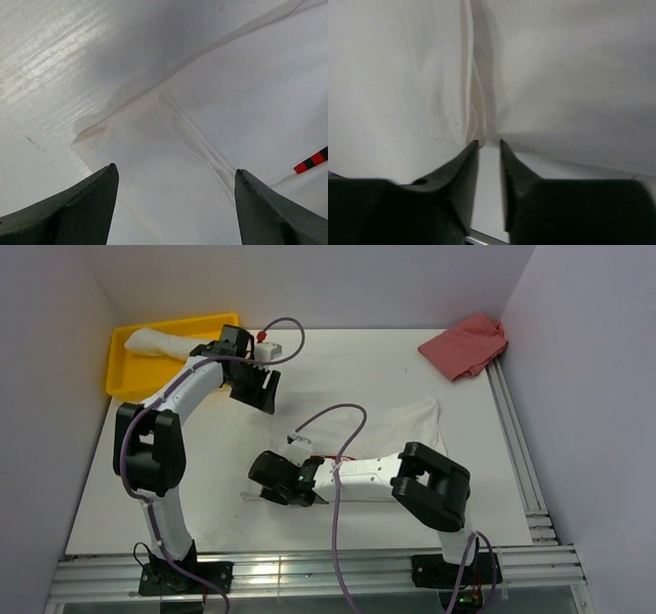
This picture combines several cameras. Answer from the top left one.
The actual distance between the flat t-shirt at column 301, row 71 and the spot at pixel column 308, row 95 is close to 22 millimetres.
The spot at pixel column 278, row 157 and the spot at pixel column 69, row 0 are 196 millimetres apart.
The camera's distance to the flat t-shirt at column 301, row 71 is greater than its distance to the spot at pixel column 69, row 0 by 33 millimetres.
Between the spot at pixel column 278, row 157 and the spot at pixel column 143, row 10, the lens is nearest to the spot at pixel column 143, row 10.
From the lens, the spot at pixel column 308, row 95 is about 229 millimetres away.
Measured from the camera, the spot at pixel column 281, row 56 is 216 millimetres away.
